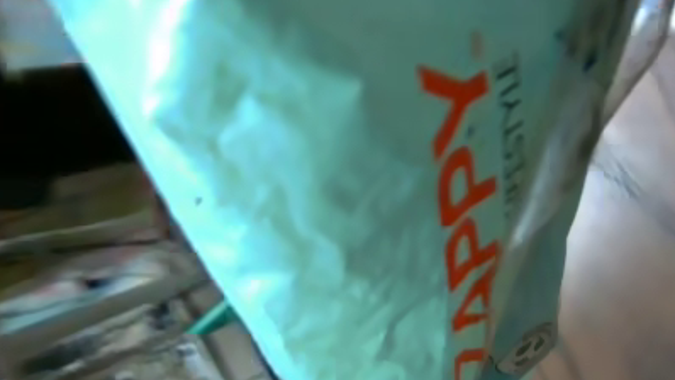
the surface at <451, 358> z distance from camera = 2.5 inches.
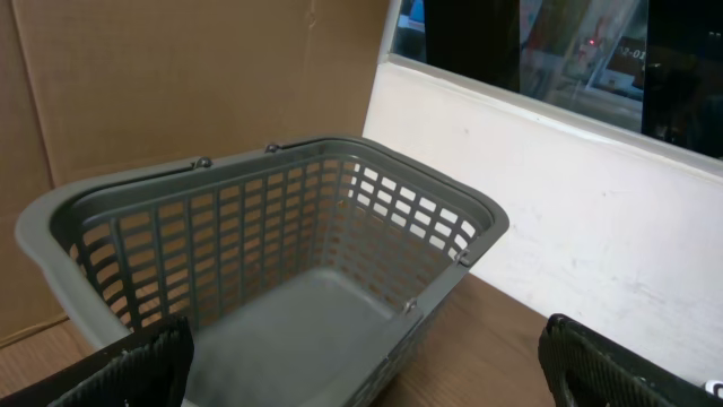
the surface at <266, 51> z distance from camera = 22.5 inches.
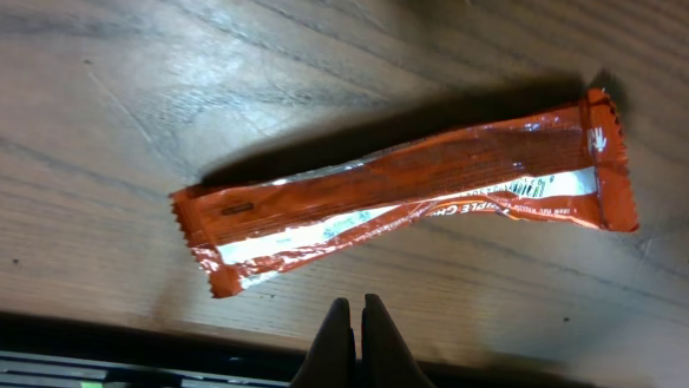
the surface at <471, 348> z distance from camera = 10.7 inches.
